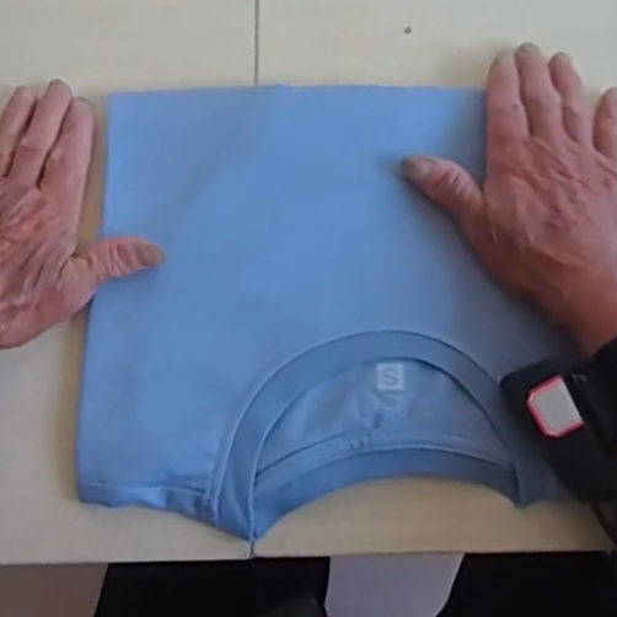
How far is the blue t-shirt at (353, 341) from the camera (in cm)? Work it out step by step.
Edges: (85, 345), (570, 348)
Physical size ≈ 26.1 cm
Size in pixels = √((570 - 85)² + (348 - 345)²) = 485 px
Focal length ≈ 760 px
Depth = focal length · physical size / size in pixels = 760 · 26.1 / 485 = 40.9 cm
